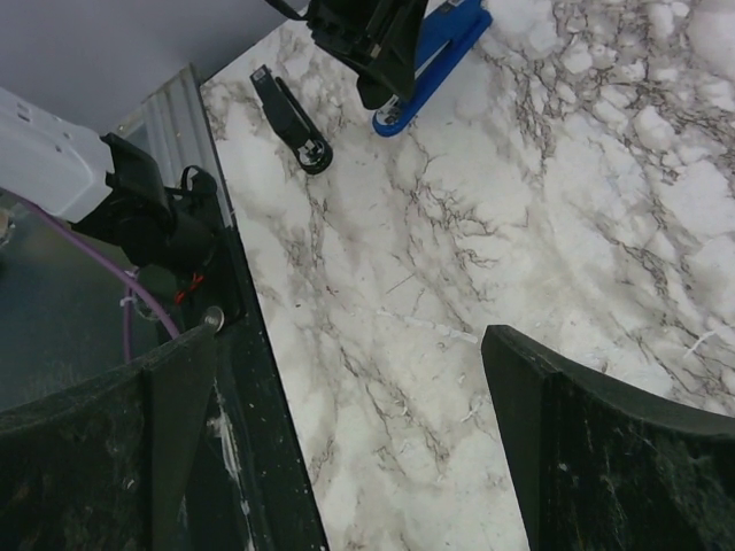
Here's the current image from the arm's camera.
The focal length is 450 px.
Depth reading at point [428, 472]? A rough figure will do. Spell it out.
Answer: three hundred thirty-four millimetres
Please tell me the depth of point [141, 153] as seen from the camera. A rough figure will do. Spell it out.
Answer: four hundred seven millimetres
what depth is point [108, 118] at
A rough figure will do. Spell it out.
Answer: six hundred thirty-seven millimetres
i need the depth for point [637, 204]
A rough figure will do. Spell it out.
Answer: three hundred twenty-eight millimetres
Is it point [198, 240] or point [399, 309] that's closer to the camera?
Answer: point [399, 309]
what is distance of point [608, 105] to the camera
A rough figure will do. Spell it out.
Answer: three hundred fifty-nine millimetres
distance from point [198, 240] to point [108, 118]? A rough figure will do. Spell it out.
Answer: three hundred twenty-seven millimetres
